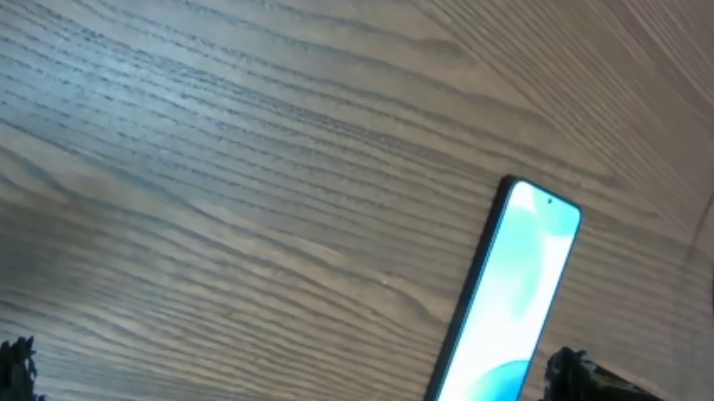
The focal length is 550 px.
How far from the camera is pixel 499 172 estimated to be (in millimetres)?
316

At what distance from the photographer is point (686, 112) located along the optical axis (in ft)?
1.417

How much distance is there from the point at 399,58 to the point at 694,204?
337 millimetres

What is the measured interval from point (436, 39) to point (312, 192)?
98mm

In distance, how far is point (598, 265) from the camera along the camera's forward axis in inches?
15.72

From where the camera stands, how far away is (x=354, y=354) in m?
0.276

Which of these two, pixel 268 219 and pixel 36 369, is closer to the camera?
pixel 36 369

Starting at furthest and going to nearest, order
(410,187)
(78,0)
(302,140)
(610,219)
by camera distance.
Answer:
(610,219), (410,187), (302,140), (78,0)

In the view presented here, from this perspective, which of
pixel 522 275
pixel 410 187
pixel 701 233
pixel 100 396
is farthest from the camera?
pixel 701 233

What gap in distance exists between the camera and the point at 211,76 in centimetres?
20.3

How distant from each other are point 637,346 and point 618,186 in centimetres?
14.7

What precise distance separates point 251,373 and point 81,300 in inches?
3.32

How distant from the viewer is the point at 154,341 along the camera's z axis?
0.689 feet

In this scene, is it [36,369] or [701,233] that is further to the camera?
[701,233]

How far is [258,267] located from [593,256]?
260 millimetres

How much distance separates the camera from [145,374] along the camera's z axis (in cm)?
21.0

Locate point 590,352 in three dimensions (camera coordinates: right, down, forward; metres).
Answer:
(0.166, 0.110, 0.416)

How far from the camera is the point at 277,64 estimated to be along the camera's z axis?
219 millimetres

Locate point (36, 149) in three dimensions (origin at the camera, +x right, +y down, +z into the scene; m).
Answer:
(-0.107, -0.017, 0.171)

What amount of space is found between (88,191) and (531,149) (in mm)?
244

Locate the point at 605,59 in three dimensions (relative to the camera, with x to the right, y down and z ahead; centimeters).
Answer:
(15.3, -8.8, 35.7)

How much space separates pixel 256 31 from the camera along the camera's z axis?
21.1 cm

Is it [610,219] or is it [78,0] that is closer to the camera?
[78,0]
